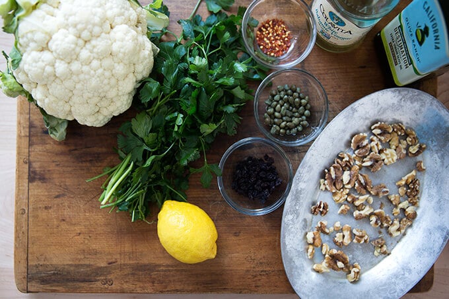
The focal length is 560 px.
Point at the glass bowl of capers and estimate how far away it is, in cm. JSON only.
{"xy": [290, 107], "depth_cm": 66.3}
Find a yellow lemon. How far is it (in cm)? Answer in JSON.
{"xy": [186, 232], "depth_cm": 60.7}
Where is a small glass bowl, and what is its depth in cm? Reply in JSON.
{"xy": [257, 153], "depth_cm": 67.6}
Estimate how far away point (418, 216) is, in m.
0.664
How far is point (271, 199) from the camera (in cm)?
66.9
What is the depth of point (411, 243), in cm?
66.1
